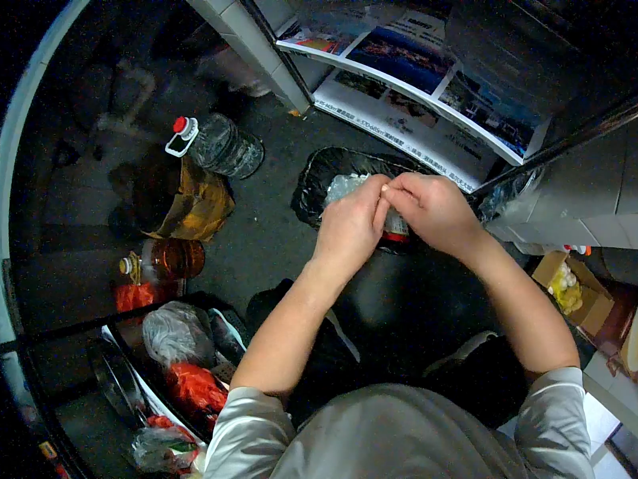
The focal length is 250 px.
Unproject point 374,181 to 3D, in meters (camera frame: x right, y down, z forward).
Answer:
(0.067, -0.072, 0.289)

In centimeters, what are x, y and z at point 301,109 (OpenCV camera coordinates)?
(-7.3, -43.8, 74.9)

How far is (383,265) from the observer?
2.231 feet

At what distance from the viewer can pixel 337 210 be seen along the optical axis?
29.0 centimetres

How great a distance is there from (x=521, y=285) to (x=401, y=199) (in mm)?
174

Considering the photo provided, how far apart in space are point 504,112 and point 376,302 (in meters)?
0.597

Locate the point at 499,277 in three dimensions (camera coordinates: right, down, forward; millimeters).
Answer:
(194, 41, 212)

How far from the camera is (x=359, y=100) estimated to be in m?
0.663

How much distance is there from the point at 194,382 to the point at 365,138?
0.828m

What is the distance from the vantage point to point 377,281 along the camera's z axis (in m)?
0.694

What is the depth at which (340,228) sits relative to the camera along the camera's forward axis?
0.280 m

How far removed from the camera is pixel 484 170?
55.0 cm

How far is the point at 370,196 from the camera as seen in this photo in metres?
0.280

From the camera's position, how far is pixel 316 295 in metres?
0.286

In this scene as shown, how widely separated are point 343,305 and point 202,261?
58.1 cm

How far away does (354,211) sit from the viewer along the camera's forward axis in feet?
0.910

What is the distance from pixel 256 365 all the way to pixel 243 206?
0.659 metres
